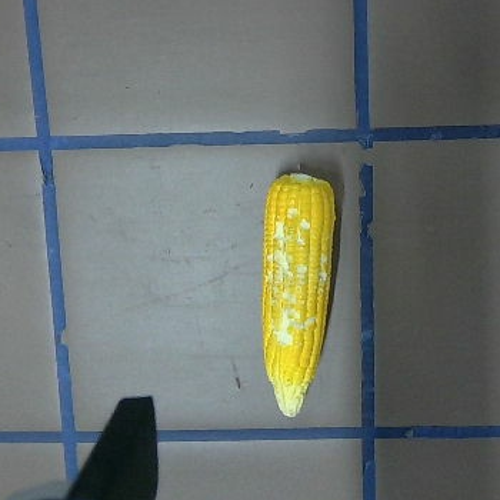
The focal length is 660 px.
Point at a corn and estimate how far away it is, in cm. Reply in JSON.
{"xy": [302, 202], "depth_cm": 44.9}
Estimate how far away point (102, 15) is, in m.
0.470
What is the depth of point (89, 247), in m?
0.498
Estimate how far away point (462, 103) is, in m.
0.476
